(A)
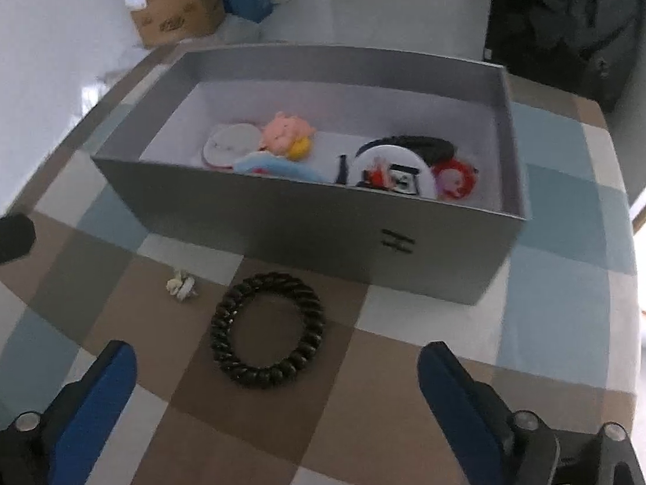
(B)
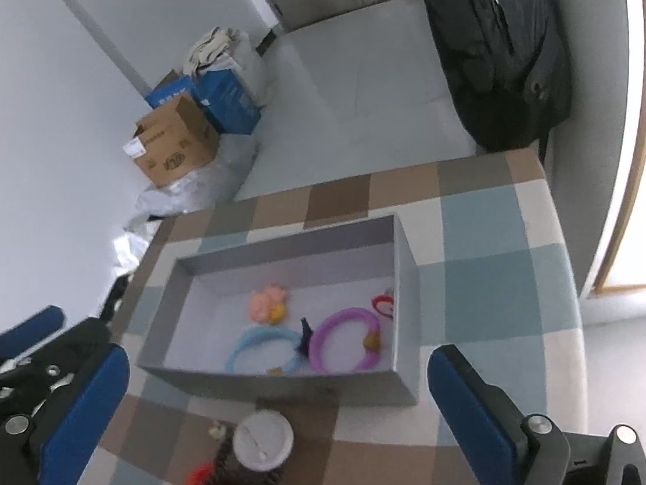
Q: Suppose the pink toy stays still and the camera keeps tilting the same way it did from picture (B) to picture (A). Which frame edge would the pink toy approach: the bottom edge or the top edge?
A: The top edge
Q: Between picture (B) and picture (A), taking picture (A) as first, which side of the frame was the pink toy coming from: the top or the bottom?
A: The top
